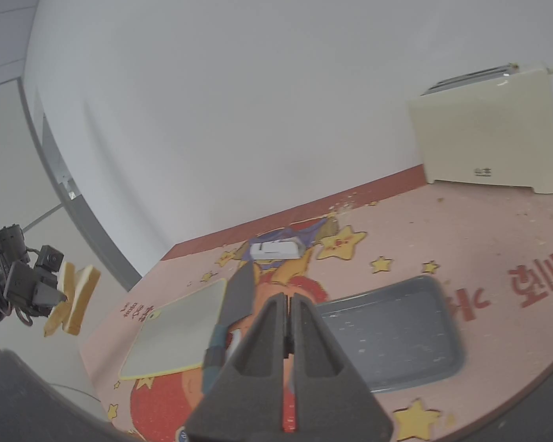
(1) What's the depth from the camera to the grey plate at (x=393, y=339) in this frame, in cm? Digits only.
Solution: 19.0
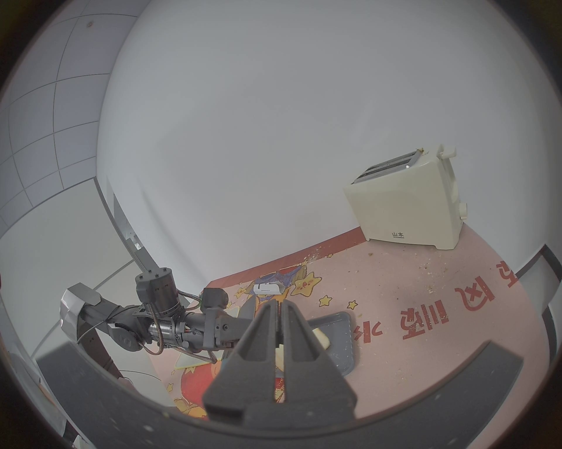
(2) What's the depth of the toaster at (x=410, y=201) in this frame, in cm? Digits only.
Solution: 20.8
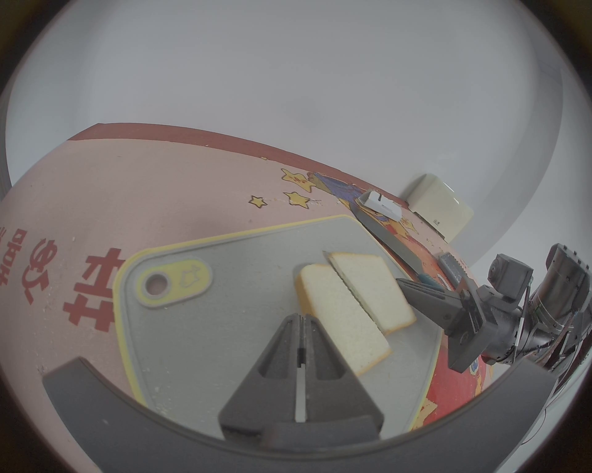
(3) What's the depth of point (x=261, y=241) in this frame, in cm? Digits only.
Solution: 12.9
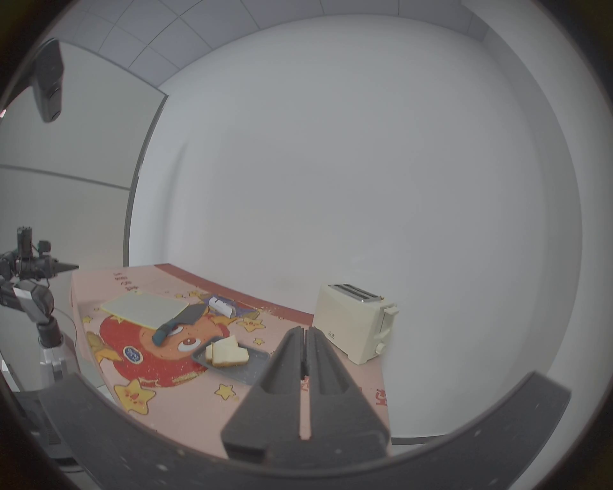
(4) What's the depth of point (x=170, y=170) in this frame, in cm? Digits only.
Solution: 87.2
